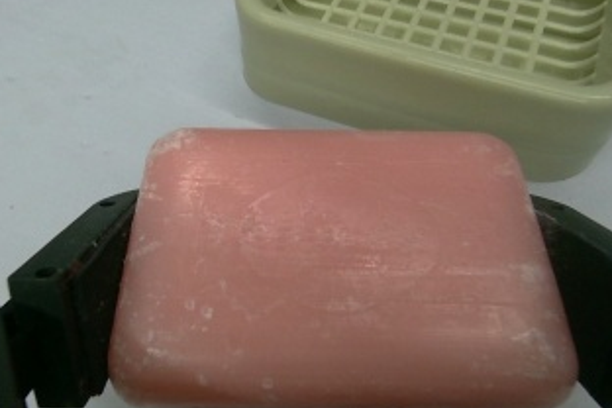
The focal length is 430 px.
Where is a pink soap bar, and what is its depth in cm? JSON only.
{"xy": [340, 283], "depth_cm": 6.7}
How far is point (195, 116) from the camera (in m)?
0.153
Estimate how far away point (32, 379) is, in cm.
6.6
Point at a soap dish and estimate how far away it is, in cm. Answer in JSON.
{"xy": [505, 50], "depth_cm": 13.6}
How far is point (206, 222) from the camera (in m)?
0.073
